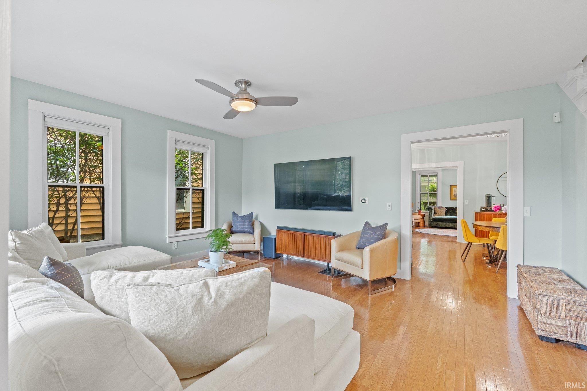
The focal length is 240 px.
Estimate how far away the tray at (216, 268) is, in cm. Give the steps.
Opposite edges: (198, 265), (236, 265)
Real size ≈ 46.1 cm
Apparent size = 236 − 198 = 38 px
Depth = focal length × real size ÷ apparent size = 240 × 46.1 ÷ 38 = 291.2 cm
